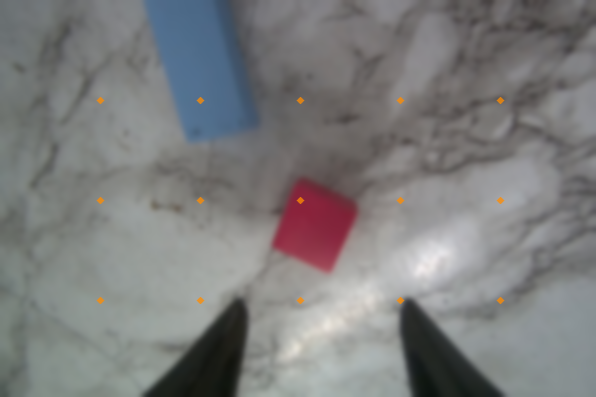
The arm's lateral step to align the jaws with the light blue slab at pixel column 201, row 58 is 4.8 cm to the left.
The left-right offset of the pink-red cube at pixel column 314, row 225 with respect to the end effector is 0.3 cm to the left.
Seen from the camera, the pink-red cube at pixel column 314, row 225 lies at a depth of 10.1 cm.
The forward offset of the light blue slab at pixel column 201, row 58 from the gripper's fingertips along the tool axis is 4.2 cm.
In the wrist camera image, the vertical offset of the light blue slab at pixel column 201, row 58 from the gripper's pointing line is 8.6 cm up.
